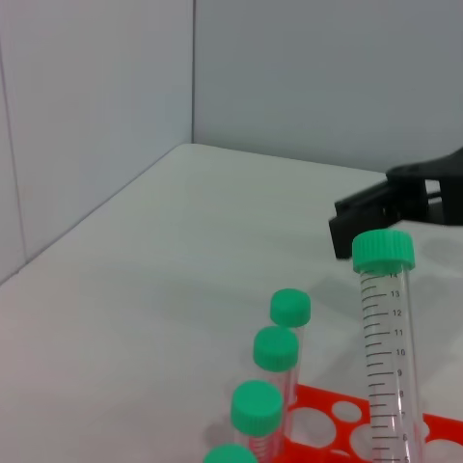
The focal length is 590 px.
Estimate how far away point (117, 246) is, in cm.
56.8
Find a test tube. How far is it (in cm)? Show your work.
Location: (257, 410)
Edge pixels: (230, 417), (280, 424)
Span in the image = √((280 - 230)² + (424 - 417)²) = 50 px
Actual span ≈ 2.0 cm
Depth = focal length × actual span / span in the image = 590 × 2.0 / 50 = 23.6 cm
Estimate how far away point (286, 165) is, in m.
0.795
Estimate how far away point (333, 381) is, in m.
0.424
